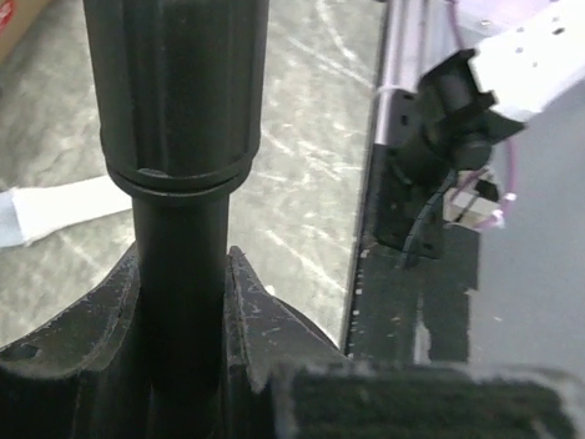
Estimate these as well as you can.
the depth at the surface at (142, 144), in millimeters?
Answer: 75 millimeters
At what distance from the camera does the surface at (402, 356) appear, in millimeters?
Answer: 506 millimeters
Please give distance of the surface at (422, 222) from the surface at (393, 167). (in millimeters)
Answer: 65 millimeters
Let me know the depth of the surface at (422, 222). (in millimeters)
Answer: 560 millimeters
